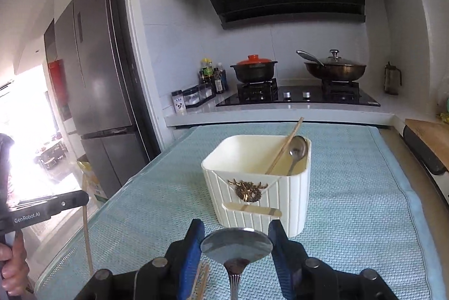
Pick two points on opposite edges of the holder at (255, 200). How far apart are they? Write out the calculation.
Physical size ≈ 15.4 cm
Opposite edges: (205, 178), (309, 188)
Apparent size = √((309 − 205)² + (188 − 178)²) = 104 px
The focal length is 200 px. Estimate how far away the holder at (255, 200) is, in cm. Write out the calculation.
Depth = focal length × physical size ÷ apparent size = 200 × 15.4 ÷ 104 = 29.6 cm
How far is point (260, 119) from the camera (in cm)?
77.4
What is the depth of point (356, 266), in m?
0.233
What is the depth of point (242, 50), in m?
1.149
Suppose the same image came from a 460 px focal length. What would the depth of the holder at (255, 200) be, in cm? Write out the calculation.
Depth = focal length × physical size ÷ apparent size = 460 × 15.4 ÷ 104 = 68.1 cm
